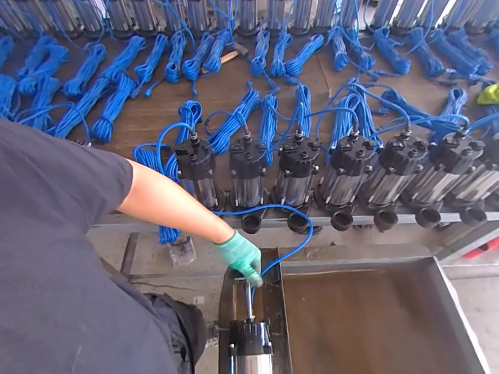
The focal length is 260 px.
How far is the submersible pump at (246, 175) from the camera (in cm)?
69.4
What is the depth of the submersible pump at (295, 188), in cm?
69.0
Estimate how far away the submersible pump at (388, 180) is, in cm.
70.1
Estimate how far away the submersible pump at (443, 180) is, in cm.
69.0
